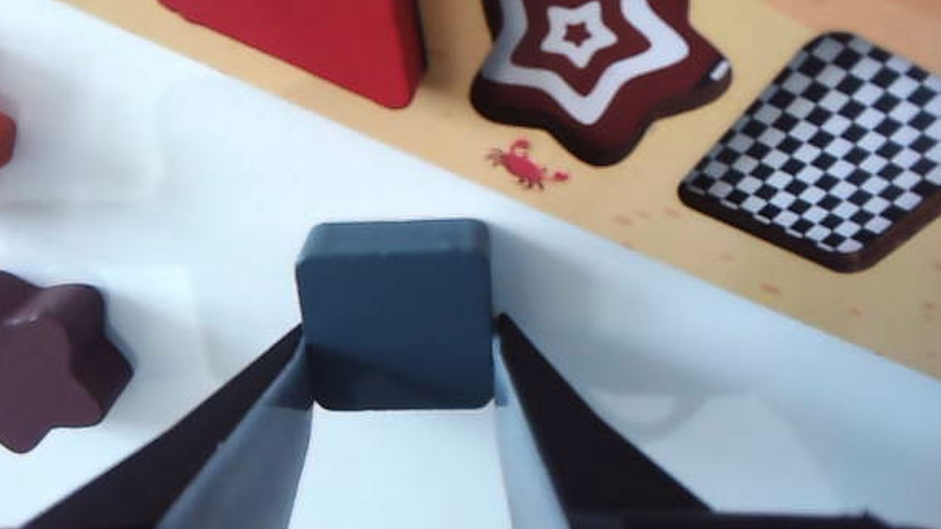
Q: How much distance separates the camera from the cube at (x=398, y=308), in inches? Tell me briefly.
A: Roughly 4.7 inches from the viewpoint.
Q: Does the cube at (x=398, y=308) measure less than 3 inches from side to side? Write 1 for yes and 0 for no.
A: 1
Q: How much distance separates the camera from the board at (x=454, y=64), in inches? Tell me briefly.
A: I'd say 4.0 inches.
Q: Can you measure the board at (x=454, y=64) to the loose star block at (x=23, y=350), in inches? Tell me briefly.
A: Close to 3.5 inches.
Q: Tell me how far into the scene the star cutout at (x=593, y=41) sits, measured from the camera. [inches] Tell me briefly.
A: Depth: 4.0 inches.
